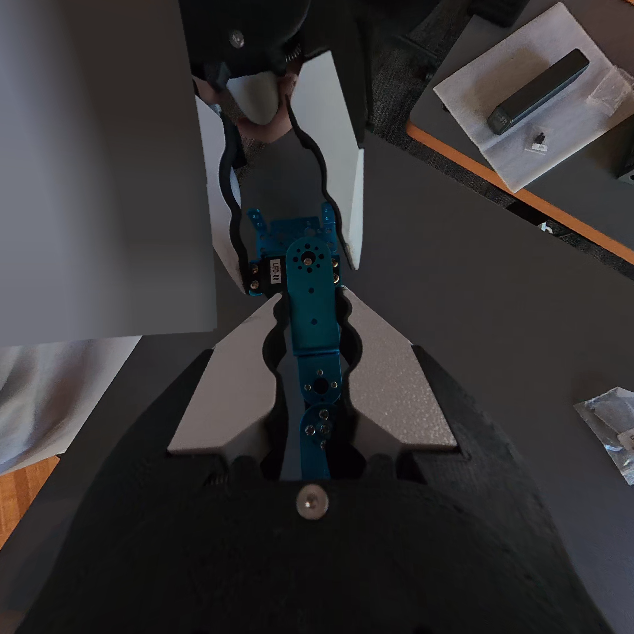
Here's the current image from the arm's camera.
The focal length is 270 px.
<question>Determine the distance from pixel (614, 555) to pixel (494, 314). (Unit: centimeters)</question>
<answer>17.8 cm</answer>
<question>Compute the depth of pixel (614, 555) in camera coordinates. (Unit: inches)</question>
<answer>7.0 in</answer>
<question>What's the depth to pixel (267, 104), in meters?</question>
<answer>0.151 m</answer>
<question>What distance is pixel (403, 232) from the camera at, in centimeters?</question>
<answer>20.2 cm</answer>
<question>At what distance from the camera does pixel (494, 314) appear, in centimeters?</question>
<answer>19.4 cm</answer>
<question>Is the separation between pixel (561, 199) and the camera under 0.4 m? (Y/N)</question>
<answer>N</answer>
